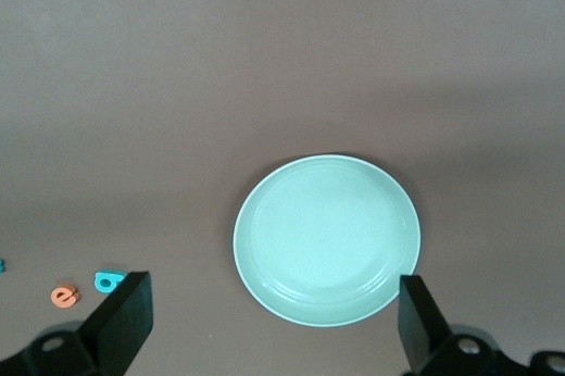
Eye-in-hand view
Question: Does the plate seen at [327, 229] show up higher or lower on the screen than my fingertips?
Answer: Higher.

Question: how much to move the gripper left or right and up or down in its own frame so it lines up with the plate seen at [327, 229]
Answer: Right by 3.6 centimetres, then down by 8.3 centimetres.

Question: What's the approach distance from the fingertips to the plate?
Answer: Approximately 29.0 centimetres.

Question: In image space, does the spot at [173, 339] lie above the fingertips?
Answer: No.

